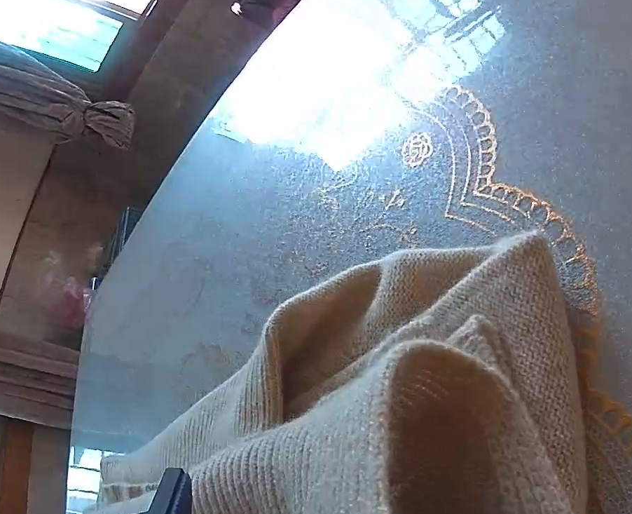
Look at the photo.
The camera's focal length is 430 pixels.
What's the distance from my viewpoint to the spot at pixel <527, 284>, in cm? 12.0 cm
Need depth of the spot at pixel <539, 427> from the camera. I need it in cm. 10.4 cm
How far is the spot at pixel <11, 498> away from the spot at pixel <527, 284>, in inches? 80.4 in
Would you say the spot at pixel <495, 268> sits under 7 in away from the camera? yes
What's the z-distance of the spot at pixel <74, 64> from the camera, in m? 2.125 m
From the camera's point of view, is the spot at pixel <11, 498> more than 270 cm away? no
